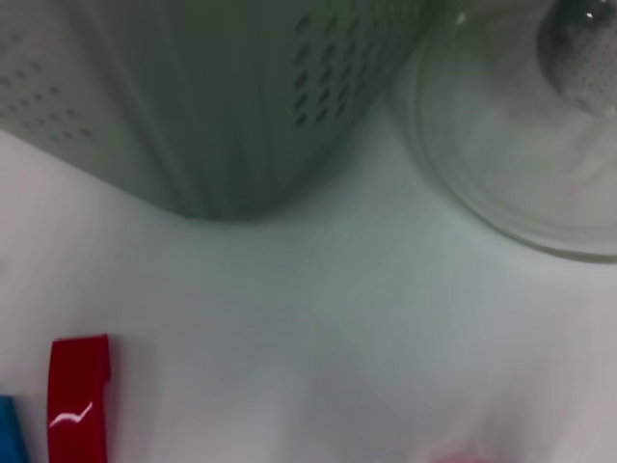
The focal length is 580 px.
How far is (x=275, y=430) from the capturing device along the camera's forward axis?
195mm

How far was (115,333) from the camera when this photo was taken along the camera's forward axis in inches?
8.07

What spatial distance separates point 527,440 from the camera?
0.195 m

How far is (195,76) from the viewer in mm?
118

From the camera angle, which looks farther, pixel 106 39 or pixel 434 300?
pixel 434 300

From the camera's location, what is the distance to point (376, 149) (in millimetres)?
229

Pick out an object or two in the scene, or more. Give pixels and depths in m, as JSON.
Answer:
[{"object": "red block", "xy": [77, 405], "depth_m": 0.185}]

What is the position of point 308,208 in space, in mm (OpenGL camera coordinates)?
(-2, 9, -221)

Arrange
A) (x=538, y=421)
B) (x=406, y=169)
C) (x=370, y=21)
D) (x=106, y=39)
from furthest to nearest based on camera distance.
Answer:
(x=406, y=169) → (x=538, y=421) → (x=370, y=21) → (x=106, y=39)

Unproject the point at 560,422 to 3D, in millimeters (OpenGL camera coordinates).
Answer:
(82, -63, -197)

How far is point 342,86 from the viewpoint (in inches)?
6.91

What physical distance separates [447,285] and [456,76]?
0.082m

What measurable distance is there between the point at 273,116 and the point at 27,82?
62 mm

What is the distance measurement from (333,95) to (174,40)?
0.240 ft

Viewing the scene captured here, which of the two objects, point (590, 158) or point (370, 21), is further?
point (590, 158)

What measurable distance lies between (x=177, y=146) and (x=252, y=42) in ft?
0.136

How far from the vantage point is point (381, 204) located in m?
0.222

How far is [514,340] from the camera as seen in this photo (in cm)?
20.6
